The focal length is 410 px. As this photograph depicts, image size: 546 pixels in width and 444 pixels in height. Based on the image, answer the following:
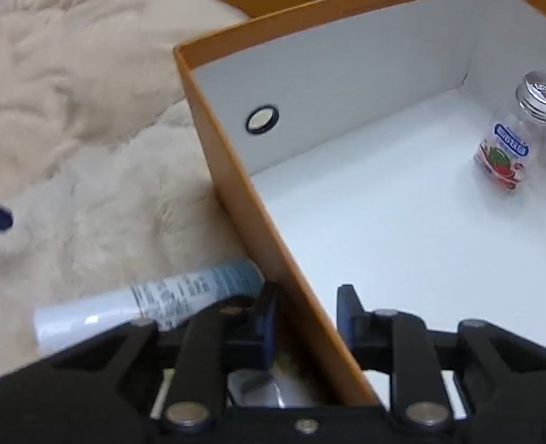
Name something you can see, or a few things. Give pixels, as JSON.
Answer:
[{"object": "small clear bottle", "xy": [516, 136]}]

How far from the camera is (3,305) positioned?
0.625ft

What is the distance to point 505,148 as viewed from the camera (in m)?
0.220

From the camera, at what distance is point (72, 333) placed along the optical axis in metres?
0.173

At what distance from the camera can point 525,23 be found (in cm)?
22.0

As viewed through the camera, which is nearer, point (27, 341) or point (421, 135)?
point (27, 341)

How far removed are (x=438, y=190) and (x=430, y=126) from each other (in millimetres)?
58

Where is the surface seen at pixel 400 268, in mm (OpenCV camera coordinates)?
(70, 26, 217)

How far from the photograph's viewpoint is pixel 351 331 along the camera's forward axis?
103 mm

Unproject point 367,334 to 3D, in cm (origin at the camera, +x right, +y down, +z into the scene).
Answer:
(2.4, 2.9, 10.0)

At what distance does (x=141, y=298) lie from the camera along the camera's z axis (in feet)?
0.631

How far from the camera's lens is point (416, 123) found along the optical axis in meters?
0.281

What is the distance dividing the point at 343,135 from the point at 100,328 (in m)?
0.198

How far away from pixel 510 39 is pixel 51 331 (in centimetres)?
33.9

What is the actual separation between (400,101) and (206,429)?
0.896 ft

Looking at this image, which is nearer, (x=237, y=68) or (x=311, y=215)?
(x=237, y=68)

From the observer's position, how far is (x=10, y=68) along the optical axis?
41.4 centimetres

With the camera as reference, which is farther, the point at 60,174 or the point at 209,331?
the point at 60,174
